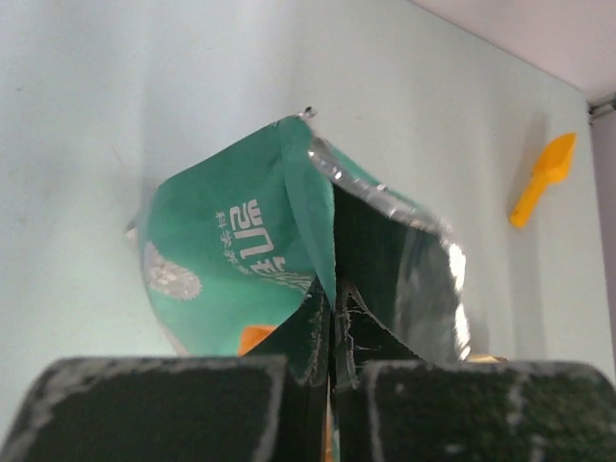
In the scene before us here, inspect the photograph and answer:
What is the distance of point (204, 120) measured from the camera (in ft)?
1.633

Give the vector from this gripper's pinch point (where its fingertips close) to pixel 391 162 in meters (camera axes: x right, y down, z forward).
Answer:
(0.113, -0.120, 0.452)

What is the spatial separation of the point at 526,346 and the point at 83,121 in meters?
0.689

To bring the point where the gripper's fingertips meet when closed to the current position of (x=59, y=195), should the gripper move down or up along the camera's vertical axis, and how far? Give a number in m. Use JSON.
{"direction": "up", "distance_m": 0.054}

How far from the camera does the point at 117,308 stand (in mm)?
421

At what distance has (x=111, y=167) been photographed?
1.461ft

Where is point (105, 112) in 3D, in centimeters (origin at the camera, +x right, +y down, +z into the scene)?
(-21.4, -12.6, 45.4)

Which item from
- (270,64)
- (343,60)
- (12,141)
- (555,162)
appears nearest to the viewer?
(12,141)

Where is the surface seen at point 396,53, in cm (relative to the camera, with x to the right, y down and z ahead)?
(14.1, -28.4, 65.1)

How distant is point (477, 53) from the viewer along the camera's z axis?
73.8cm

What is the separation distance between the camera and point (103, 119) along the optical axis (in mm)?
451

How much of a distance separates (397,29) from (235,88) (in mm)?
311

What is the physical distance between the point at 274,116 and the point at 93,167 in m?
0.218

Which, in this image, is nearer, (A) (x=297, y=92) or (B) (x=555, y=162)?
(A) (x=297, y=92)

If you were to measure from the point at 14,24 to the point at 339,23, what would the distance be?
0.397m

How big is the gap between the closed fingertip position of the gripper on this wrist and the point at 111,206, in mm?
360

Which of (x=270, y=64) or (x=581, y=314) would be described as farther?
(x=581, y=314)

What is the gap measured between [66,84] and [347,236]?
441mm

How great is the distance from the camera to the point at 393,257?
0.407 ft

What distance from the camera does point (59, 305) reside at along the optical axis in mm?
402

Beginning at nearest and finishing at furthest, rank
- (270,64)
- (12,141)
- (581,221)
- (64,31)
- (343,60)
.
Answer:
1. (12,141)
2. (64,31)
3. (270,64)
4. (343,60)
5. (581,221)

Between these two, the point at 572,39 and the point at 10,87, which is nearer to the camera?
the point at 10,87

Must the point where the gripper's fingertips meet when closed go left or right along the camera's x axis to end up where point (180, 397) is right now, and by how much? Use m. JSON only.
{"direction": "left", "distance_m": 0.020}

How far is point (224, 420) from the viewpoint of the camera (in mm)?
32

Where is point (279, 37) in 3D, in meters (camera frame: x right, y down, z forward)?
(-0.038, -0.263, 0.565)

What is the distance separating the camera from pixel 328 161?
109 millimetres

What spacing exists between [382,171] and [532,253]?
0.329 metres
